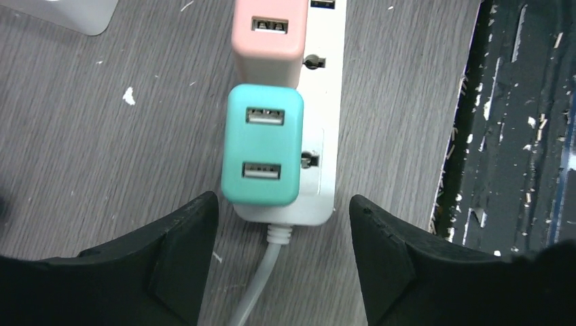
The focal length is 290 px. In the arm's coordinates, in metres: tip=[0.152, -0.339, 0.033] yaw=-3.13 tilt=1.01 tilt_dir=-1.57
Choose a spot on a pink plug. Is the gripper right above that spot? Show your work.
Pink plug: pixel (266, 37)
Where the gripper would land: (282, 200)
Gap right in the image ≈ -0.006 m
Gap up in the image ≈ 0.053 m
Image right, in the arm's axes = (cos(yaw), sin(yaw)) = (cos(-3.13), sin(-3.13)) = (-1.000, -0.012)
Image up, in the arm's axes = (-sin(yaw), cos(yaw)) = (0.012, -1.000)
Move = gap right × image right + gap up × image up = -0.006 × (-1.000, -0.012) + 0.053 × (0.012, -1.000) = (0.007, -0.053) m
New position = tip + move = (0.152, -0.339) + (0.007, -0.053) = (0.159, -0.392) m
Distance to move = √(0.007² + (-0.053)²) = 0.053 m
Lined up (within 0.02 m)? 0.053 ≥ 0.02, so no
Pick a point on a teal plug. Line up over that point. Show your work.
Teal plug: pixel (262, 144)
Where the gripper would land: (282, 200)
Gap right in the image ≈ -0.007 m
Gap up in the image ≈ 0.017 m
Image right, in the arm's axes = (cos(yaw), sin(yaw)) = (cos(-3.13), sin(-3.13)) = (-1.000, -0.012)
Image up, in the arm's axes = (-sin(yaw), cos(yaw)) = (0.012, -1.000)
Move = gap right × image right + gap up × image up = -0.007 × (-1.000, -0.012) + 0.017 × (0.012, -1.000) = (0.007, -0.017) m
New position = tip + move = (0.152, -0.339) + (0.007, -0.017) = (0.159, -0.356) m
Distance to move = √(0.007² + (-0.017)²) = 0.018 m
Lined up already (within 0.02 m)? 0.018 < 0.02, so yes
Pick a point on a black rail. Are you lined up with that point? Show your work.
Black rail: pixel (516, 122)
Where the gripper would land: (282, 200)
Gap right in the image ≈ 0.144 m
Gap up in the image ≈ 0.047 m
Image right, in the arm's axes = (cos(yaw), sin(yaw)) = (cos(-3.13), sin(-3.13)) = (-1.000, -0.012)
Image up, in the arm's axes = (-sin(yaw), cos(yaw)) = (0.012, -1.000)
Move = gap right × image right + gap up × image up = 0.144 × (-1.000, -0.012) + 0.047 × (0.012, -1.000) = (-0.143, -0.049) m
New position = tip + move = (0.152, -0.339) + (-0.143, -0.049) = (0.009, -0.388) m
Distance to move = √((-0.143)² + (-0.049)²) = 0.151 m
Lined up (within 0.02 m)? 0.151 ≥ 0.02, so no
